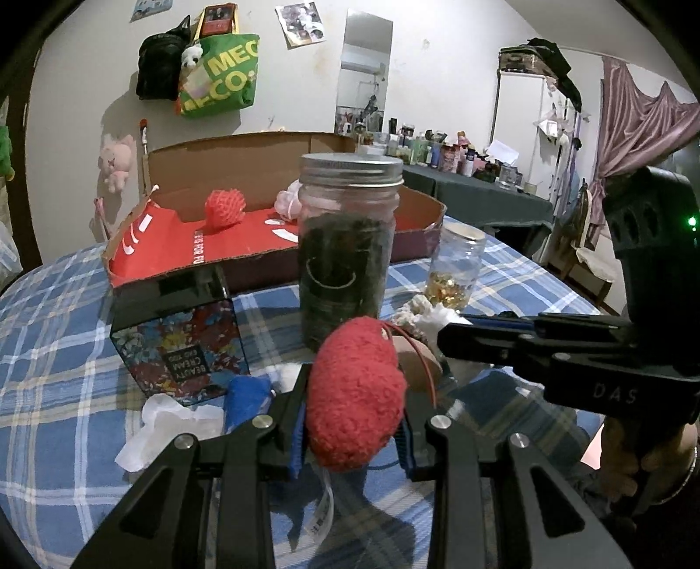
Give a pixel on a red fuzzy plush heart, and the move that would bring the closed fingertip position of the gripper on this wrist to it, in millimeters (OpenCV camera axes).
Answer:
[355,394], offset (2, -7, -52)

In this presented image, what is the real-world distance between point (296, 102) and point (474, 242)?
129.6cm

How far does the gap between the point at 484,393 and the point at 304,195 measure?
6.62 inches

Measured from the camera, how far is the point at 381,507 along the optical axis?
10.0cm

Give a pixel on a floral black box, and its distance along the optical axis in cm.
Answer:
(184, 342), 11.4 cm

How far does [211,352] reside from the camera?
0.13 meters

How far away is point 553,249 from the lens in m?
2.03

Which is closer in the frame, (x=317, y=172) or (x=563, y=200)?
(x=317, y=172)

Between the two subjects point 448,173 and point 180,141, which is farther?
point 448,173

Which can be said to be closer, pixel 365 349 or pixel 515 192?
pixel 365 349

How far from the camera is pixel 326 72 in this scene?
0.97 meters

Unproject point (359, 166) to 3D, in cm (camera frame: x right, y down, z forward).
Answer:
(0.4, -6.3, 11.2)

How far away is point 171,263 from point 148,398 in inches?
7.62

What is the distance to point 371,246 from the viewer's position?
14.0 centimetres

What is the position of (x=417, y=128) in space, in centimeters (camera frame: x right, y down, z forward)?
(41.1, -108.0, 136.8)

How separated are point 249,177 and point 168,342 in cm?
37.8

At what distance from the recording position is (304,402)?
88 millimetres

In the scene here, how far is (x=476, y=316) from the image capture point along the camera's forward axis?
146 millimetres

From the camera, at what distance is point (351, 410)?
74 millimetres

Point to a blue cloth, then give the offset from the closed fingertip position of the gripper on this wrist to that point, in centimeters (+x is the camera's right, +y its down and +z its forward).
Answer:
[245, 401], offset (-5.6, 1.7, -0.2)
